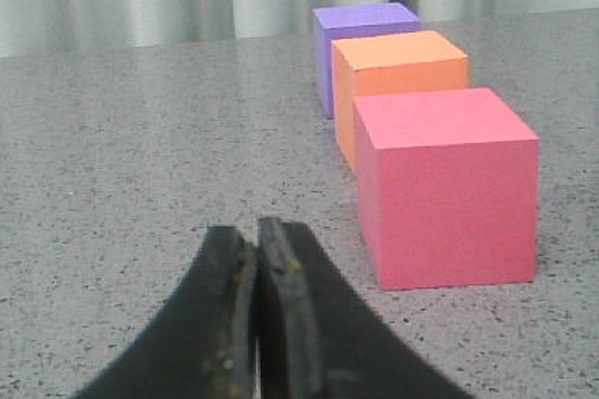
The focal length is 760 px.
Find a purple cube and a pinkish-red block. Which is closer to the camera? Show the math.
Purple cube: at (379, 19), depth ≈ 48.0 cm
Pinkish-red block: at (447, 159), depth ≈ 28.2 cm
Depths: 28.2 < 48.0
Closer to the camera: pinkish-red block
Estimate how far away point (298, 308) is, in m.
0.090
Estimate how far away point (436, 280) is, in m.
0.299
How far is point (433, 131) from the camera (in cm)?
29.3
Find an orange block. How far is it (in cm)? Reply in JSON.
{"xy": [396, 62], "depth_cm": 38.1}
